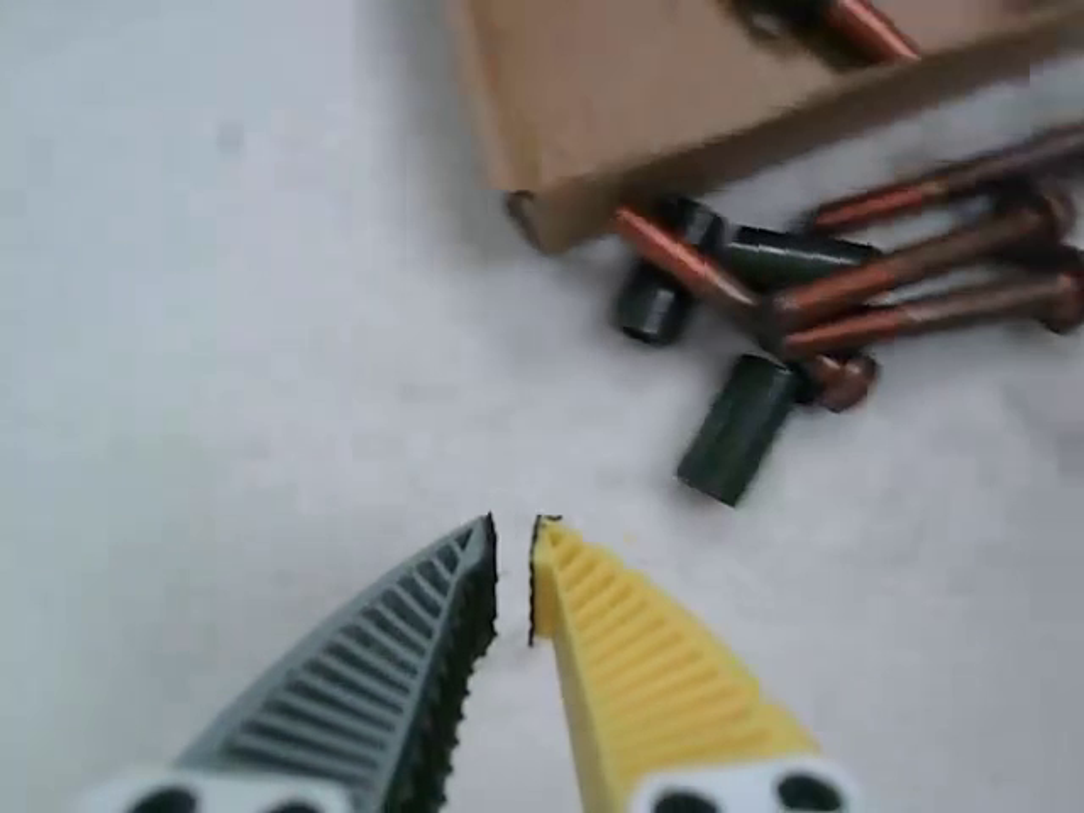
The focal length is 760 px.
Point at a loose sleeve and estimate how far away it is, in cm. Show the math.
Location: (741, 429)
Opposite edges: (700, 489), (779, 363)
Apparent size = √((779 − 700)² + (489 − 363)²) = 149 px
Physical size ≈ 4.1 cm
Distance = focal length × physical size / apparent size = 760 × 4.1 / 149 = 20.9 cm
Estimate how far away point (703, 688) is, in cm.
9.4
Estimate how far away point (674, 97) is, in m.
0.231
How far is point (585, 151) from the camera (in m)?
0.236
